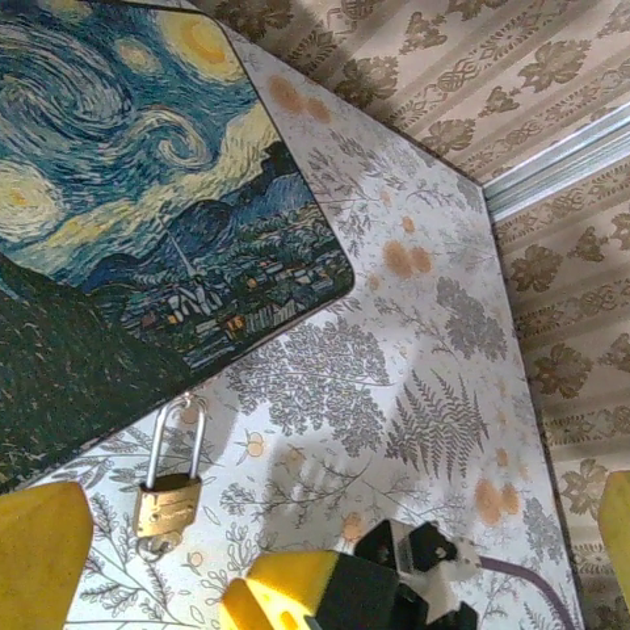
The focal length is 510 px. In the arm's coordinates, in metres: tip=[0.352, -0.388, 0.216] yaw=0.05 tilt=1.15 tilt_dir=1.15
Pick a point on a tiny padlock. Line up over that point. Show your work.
Tiny padlock: pixel (167, 499)
Spot straight below the gripper: (102, 543)
Offset right in the picture: about 0.047 m
Offset up in the picture: about 0.025 m
Picture right, in the arm's axes = (cos(yaw), sin(yaw)) = (cos(0.05), sin(0.05)) = (0.999, 0.050)
Picture up, in the arm's axes = (-sin(yaw), cos(yaw)) = (-0.050, 0.999)
Move = offset right * picture right + offset up * picture up = 0.047 * (0.999, 0.050) + 0.025 * (-0.050, 0.999) = (0.046, 0.027) m
Target = tip + move = (0.352, -0.388) + (0.046, 0.027) = (0.398, -0.361) m
Length of the move = sqrt(0.046^2 + 0.027^2) = 0.053 m
Lined up before the move (within 0.02 m)? 0.053 >= 0.02, so no
